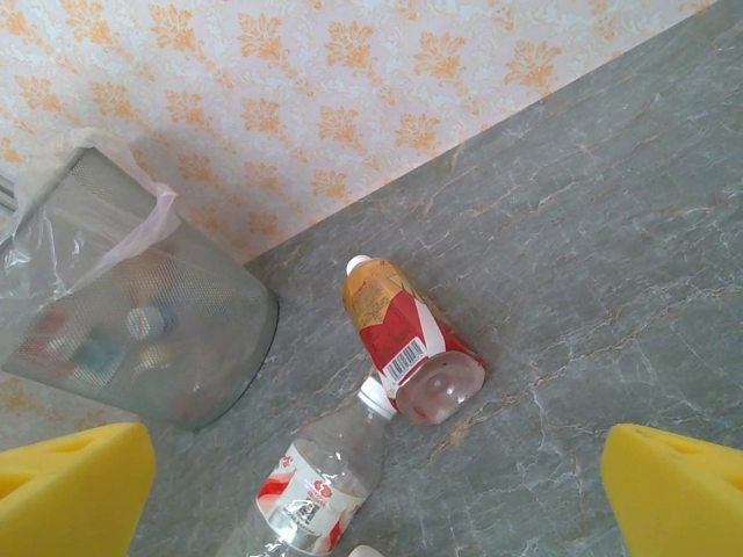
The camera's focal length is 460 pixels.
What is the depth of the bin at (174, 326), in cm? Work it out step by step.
Real size ≈ 27.5 cm
Edges: (8, 233), (252, 379)
Apparent size = √((252 − 8)² + (379 − 233)²) = 284 px
Distance from the camera = focal length × real size / apparent size = 460 × 27.5 / 284 = 44.5 cm
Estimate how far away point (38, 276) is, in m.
0.37
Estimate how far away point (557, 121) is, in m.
0.44
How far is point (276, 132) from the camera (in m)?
0.56
